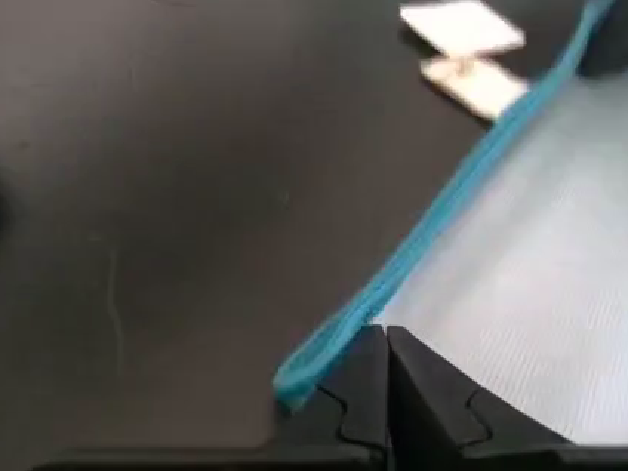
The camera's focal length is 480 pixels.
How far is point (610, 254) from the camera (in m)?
0.142
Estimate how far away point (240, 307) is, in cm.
12.1
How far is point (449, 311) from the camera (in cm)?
12.5
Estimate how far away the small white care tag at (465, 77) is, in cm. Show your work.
Physical span ≈ 3.6 cm
Opposite edges: (432, 58), (510, 103)
Span in the image = √((510 − 432)² + (103 − 58)²) = 90 px
Depth = focal length × physical span / span in the image = 480 × 3.6 / 90 = 19.2 cm
